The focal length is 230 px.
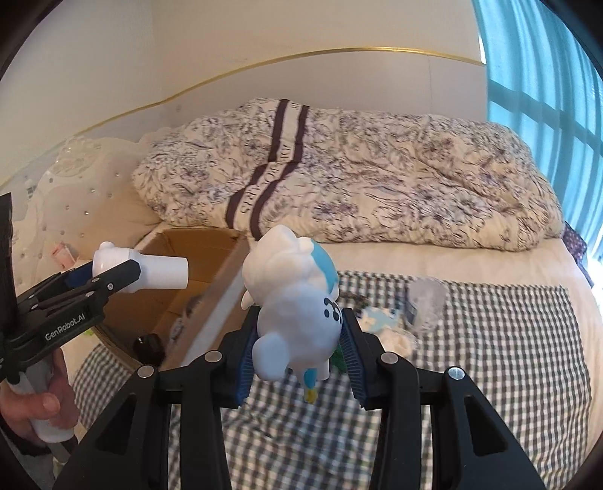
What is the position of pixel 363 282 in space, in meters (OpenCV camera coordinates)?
(0.123, 0.059, 0.447)

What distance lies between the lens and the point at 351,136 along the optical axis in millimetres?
788

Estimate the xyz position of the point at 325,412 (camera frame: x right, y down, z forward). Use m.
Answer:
(0.033, 0.220, 0.266)

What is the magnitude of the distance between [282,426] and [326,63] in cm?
139.0

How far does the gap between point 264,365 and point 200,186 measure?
84.8cm

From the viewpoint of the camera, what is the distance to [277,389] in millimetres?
303

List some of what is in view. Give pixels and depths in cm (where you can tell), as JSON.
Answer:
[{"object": "checked cloth", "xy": [508, 357]}, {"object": "plush toy", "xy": [292, 305], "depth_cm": 9.2}]

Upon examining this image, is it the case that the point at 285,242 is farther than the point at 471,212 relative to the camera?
No

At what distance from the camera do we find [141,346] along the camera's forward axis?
318 millimetres

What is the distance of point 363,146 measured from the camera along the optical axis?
0.729 metres

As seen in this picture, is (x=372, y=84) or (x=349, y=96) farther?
(x=349, y=96)

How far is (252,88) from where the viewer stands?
1.090m

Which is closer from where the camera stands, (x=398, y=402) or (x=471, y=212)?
(x=398, y=402)

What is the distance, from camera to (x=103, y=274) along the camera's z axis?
12.8 cm

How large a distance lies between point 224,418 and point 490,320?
1.575 feet

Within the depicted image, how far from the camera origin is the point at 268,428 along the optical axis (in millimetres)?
252

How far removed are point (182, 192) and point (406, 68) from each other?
118.9cm

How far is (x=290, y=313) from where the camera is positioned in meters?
0.091
